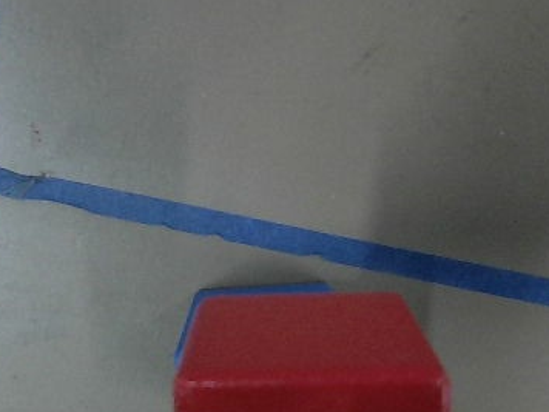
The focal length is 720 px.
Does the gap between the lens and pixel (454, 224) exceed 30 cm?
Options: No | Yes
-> No
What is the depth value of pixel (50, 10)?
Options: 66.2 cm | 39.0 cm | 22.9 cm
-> 22.9 cm
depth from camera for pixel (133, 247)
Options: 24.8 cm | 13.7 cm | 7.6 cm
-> 24.8 cm
